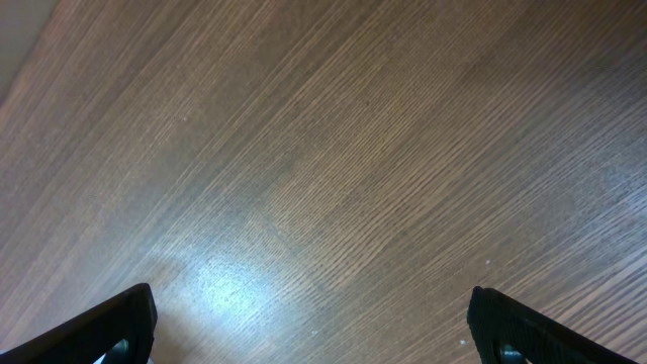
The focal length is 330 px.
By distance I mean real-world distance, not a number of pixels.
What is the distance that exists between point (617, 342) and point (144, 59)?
17.63 inches

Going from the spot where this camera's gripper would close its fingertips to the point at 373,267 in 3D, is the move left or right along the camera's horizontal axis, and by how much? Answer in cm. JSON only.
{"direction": "right", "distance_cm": 4.4}

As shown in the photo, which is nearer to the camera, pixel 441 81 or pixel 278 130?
pixel 441 81

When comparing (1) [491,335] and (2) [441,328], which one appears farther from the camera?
(2) [441,328]

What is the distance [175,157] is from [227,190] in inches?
2.46

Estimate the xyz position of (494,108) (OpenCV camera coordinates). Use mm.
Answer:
(128, -53, 239)

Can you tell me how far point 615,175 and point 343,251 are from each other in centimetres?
20.0

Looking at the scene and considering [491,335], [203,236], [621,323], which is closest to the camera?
[491,335]

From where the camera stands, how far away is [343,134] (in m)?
0.27

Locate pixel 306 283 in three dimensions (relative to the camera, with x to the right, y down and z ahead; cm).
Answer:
(-1.2, 8.9, 28.4)

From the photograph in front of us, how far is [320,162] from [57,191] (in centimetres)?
29.2

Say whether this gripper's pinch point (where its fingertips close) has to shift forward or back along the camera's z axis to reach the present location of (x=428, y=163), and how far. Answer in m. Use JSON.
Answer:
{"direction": "forward", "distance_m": 0.158}

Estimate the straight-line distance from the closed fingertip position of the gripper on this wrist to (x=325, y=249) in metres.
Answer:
0.18

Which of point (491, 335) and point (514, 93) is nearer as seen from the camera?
point (491, 335)

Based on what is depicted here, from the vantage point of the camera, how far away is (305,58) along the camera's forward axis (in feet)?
0.89

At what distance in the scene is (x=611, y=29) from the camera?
21.8 cm

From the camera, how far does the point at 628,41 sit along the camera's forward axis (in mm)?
216

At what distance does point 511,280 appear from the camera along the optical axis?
0.800 feet

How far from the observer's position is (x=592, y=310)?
0.23 m

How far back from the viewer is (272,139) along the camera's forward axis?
28.3 cm

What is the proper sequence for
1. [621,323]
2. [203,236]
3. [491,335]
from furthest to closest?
[203,236]
[621,323]
[491,335]

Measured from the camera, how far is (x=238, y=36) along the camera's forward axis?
11.18 inches

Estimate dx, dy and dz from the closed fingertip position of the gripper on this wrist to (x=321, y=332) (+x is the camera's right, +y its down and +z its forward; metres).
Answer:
(0.001, 0.097, 0.189)

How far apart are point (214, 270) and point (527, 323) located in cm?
28.0

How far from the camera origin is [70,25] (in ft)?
1.07

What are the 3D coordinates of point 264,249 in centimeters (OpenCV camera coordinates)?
(-5.0, 6.1, 29.2)

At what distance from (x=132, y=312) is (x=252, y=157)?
21.4cm
